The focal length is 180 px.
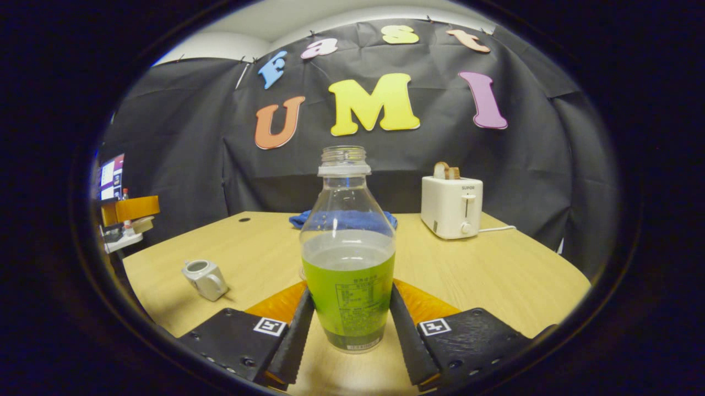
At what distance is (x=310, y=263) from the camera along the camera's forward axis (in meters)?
0.097

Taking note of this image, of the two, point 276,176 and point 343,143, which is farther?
point 276,176

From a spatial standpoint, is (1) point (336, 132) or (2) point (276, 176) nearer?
(1) point (336, 132)

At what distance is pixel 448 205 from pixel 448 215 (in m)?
0.027

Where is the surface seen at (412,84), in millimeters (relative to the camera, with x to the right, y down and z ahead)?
(238, -538, 537)

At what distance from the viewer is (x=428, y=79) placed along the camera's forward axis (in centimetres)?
51.0

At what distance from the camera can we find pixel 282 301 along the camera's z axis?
95mm

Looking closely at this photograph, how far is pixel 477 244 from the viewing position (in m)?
0.332

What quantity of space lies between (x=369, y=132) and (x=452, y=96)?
1.253 feet

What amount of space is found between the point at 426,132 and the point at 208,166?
4.285 ft

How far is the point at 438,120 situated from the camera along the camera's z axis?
0.523 meters

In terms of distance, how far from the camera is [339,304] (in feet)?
0.311

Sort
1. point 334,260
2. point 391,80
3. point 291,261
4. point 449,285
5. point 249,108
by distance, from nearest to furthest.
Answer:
1. point 334,260
2. point 449,285
3. point 291,261
4. point 391,80
5. point 249,108

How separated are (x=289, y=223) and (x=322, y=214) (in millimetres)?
564

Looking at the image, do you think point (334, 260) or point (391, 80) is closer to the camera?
point (334, 260)

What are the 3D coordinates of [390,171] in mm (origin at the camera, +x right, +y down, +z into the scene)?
(132, -126, 616)

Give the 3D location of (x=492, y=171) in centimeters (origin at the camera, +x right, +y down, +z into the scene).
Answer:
(50.1, -12.5, 48.8)

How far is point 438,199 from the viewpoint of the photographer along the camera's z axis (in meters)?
0.400

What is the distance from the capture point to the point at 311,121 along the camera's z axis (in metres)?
0.717

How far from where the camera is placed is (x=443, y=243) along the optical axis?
0.372 m

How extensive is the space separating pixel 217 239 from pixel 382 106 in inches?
32.69

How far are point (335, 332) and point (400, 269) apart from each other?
8.39 inches

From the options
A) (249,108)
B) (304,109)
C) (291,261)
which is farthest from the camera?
(249,108)
